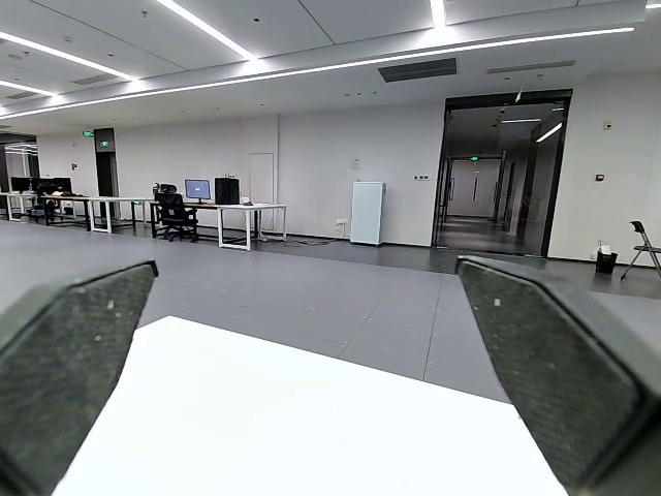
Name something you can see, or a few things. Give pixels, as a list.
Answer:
- white cabinet [367,212]
- dark doorway [501,177]

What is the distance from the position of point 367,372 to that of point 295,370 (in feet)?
0.371

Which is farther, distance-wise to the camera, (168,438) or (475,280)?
(168,438)

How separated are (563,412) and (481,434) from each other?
0.388m

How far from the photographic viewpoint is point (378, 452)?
34.7 cm

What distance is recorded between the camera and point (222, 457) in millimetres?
333

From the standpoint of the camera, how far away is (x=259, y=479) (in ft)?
1.012

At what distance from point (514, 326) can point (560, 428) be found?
0.83 inches

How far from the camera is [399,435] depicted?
1.213 feet

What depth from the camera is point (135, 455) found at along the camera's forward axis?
0.331 m

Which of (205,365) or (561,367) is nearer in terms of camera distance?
(561,367)

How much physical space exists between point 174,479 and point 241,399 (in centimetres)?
13.0

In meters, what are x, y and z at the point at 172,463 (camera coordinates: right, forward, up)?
(-0.157, 0.323, -0.210)

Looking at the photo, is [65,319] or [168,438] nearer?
[65,319]

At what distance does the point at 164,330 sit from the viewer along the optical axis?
629 millimetres

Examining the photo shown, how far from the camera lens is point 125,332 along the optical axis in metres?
0.083

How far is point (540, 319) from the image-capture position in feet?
0.211

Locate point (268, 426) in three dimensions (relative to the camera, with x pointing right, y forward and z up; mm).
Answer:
(-70, 380, -202)
